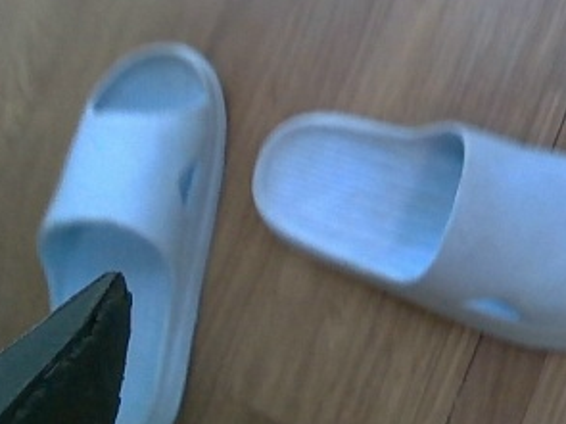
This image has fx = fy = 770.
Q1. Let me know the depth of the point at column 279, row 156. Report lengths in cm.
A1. 48.8 cm

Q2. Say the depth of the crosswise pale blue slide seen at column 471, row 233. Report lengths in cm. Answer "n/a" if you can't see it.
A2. 38.7 cm

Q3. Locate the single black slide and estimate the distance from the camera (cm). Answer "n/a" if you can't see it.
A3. n/a

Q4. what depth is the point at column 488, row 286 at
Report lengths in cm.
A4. 39.3 cm

